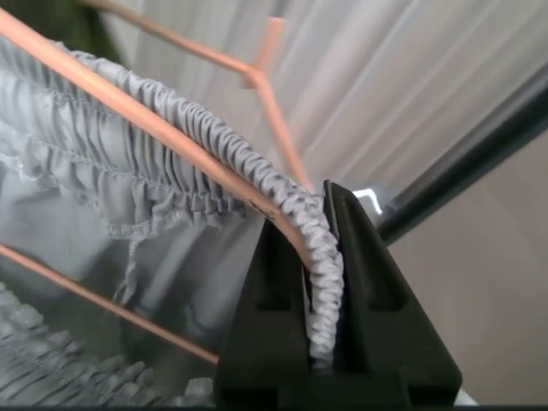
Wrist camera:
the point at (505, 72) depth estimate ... 1.192 metres
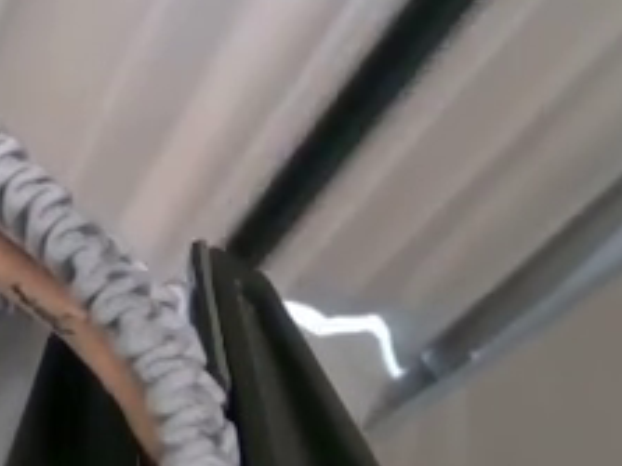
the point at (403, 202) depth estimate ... 1.576 metres
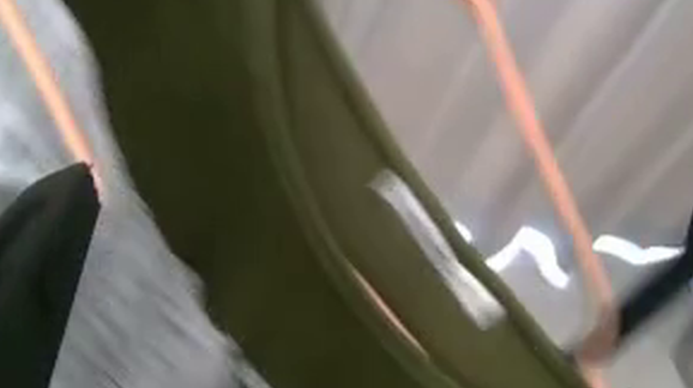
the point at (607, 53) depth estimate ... 1.230 metres
